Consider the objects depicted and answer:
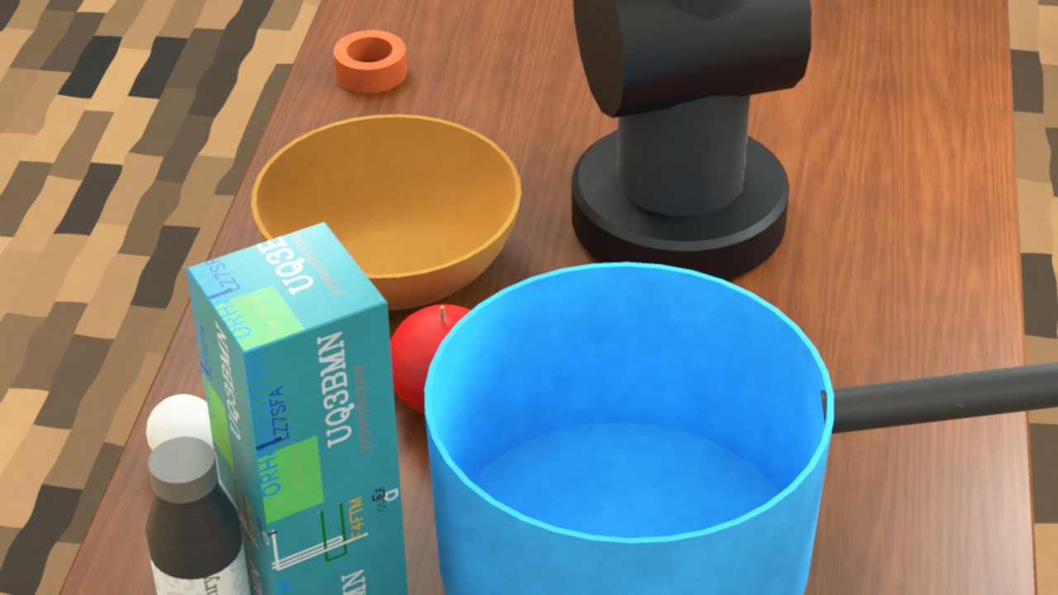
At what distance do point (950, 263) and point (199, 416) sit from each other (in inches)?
18.56

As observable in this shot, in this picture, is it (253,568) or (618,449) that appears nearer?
(253,568)

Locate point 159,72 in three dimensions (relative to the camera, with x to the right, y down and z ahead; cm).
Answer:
(-54.9, -33.5, 296.0)

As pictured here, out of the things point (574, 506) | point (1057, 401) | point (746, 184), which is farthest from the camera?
point (746, 184)

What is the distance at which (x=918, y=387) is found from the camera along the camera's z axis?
3.162 feet

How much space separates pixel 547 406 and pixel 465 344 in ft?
0.31

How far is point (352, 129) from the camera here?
125.1 centimetres

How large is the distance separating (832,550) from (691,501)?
8.0 centimetres

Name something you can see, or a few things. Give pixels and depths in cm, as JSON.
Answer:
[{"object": "bowl", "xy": [396, 200], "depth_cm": 126.1}, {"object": "pot", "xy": [651, 435], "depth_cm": 110.8}]

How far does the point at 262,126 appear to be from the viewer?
2852mm

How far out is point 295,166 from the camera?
1235 millimetres

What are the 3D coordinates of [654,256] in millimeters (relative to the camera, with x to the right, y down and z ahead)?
(75, -25, 1197)

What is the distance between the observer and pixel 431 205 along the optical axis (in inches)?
49.49

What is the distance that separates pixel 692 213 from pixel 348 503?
1.195 feet

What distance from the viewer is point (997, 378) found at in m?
0.96

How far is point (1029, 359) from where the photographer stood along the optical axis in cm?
246.1

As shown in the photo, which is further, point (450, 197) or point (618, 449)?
point (450, 197)

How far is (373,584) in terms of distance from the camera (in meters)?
0.97
